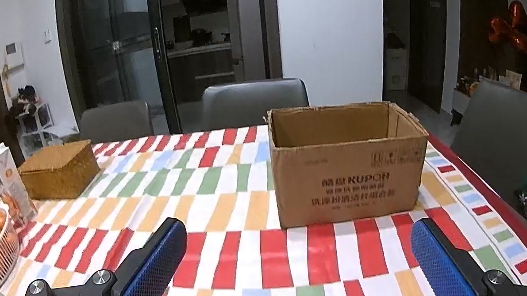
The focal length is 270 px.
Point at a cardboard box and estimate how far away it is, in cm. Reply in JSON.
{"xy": [342, 162], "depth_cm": 37.0}
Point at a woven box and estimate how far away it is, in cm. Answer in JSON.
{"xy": [76, 168], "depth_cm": 51.4}
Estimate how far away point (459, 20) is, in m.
2.067
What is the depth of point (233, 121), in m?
0.908
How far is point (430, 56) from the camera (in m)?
2.862
